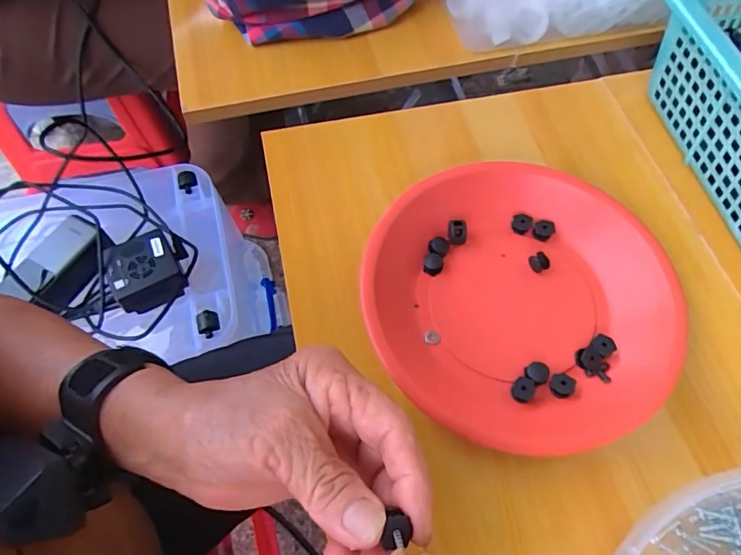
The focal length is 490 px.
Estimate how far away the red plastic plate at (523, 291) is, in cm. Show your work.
Endpoints: (361, 308), (686, 308)
Physical size: about 20.6 cm
Size in the image = 686 - 361 = 325 px
Depth = focal length * physical size / size in the image = 490 * 20.6 / 325 = 31.1 cm
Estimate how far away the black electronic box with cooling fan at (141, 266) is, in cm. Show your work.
Endpoints: (110, 290), (178, 260)
Physical size: about 8.7 cm
Size in the image = sqrt((178 - 110)^2 + (290 - 260)^2) = 74 px
Depth = focal length * physical size / size in the image = 490 * 8.7 / 74 = 57.6 cm
